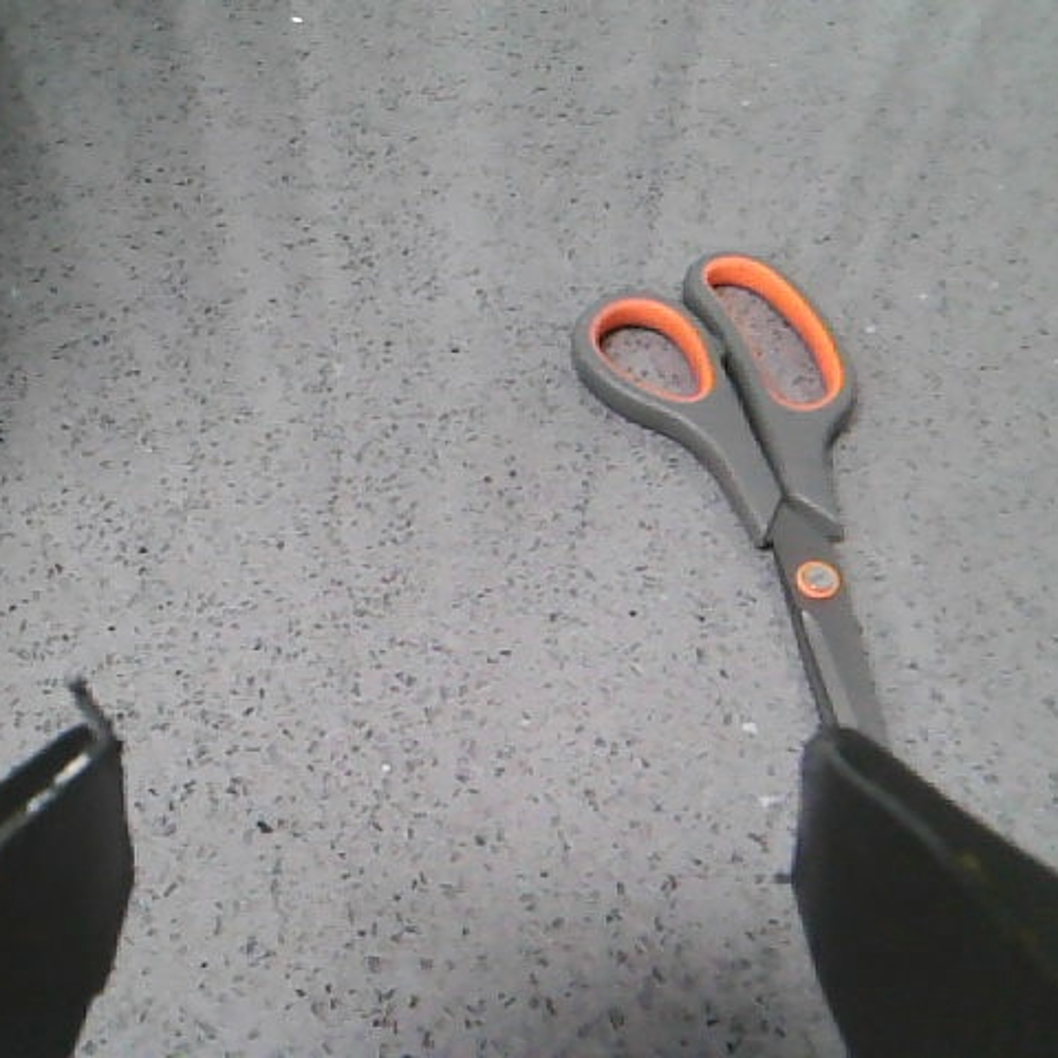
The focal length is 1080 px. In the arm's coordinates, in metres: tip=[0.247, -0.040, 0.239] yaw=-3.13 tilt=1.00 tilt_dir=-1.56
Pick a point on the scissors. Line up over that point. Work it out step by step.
Scissors: at (761, 439)
Spot straight below the gripper: (493, 1045)
Offset right in the image: about 0.082 m
Offset up in the image: about 0.151 m
Image right, in the arm's axes = (cos(yaw), sin(yaw)) = (cos(-3.13), sin(-3.13)) = (-1.000, -0.012)
Image up, in the arm's axes = (-sin(yaw), cos(yaw)) = (0.012, -1.000)
Move = offset right * image right + offset up * image up = 0.082 * (-1.000, -0.012) + 0.151 * (0.012, -1.000) = (-0.080, -0.152) m
Goal = tip + move = (0.247, -0.040) + (-0.080, -0.152) = (0.167, -0.192) m
Distance to move = sqrt((-0.080)^2 + (-0.152)^2) = 0.172 m
Lined up before moving (within 0.02 m)? 0.172 >= 0.02, so no
